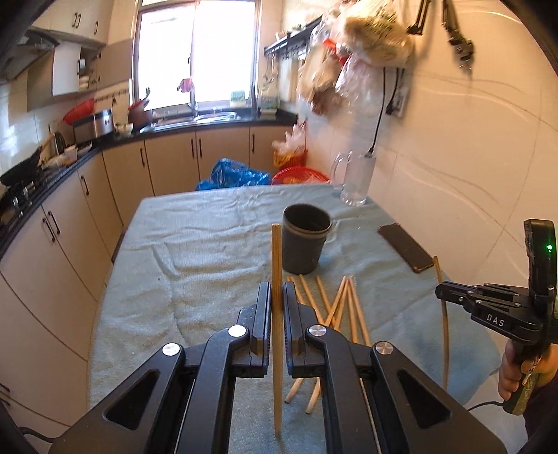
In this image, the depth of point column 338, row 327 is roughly 11 inches.
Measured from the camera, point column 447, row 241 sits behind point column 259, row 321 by 16 inches.
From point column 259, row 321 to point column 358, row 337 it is 10 inches.
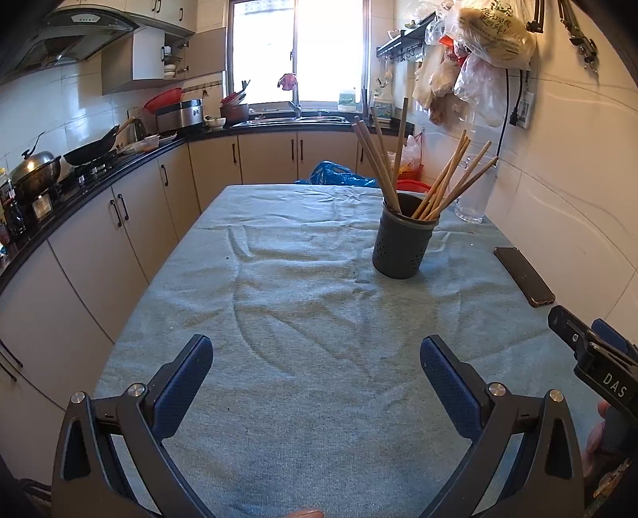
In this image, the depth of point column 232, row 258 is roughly 14 inches.
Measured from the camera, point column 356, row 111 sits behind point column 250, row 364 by 56 inches.
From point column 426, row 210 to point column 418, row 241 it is 2 inches.
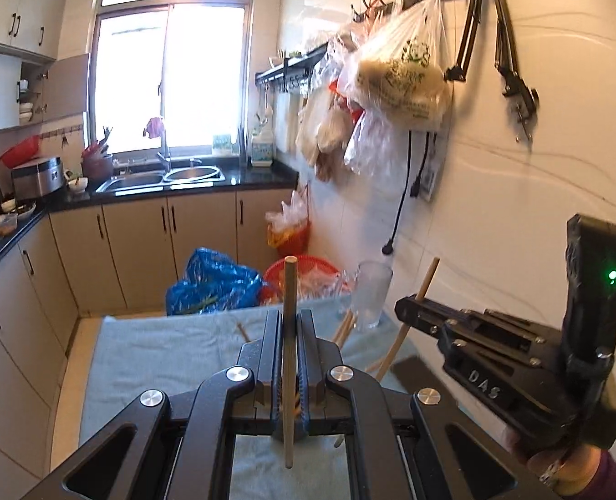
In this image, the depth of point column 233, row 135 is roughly 71 inches.
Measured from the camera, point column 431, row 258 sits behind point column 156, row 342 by 7 inches.
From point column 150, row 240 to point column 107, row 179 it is 23 inches.
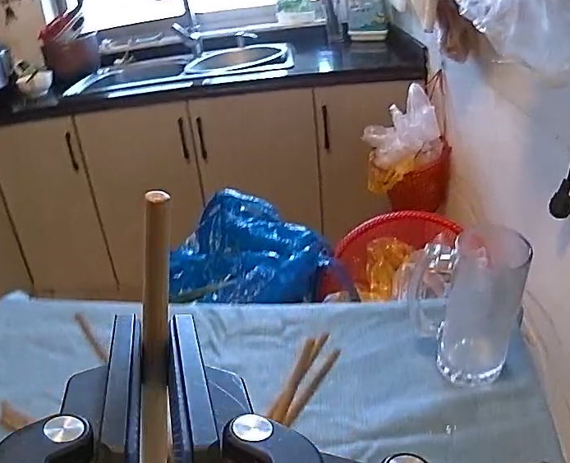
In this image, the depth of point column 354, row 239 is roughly 39 inches.
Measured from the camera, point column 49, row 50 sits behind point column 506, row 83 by 31 inches.
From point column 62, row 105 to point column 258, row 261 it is 38 inches.
